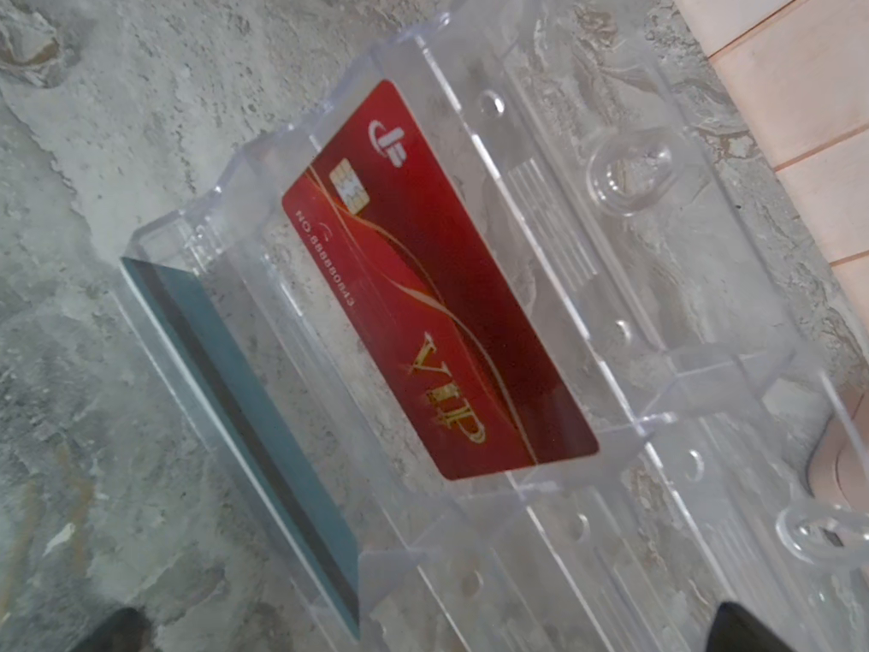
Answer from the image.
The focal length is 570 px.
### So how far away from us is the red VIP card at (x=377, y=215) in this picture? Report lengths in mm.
It's 131 millimetres away.

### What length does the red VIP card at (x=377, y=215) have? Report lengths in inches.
around 3 inches

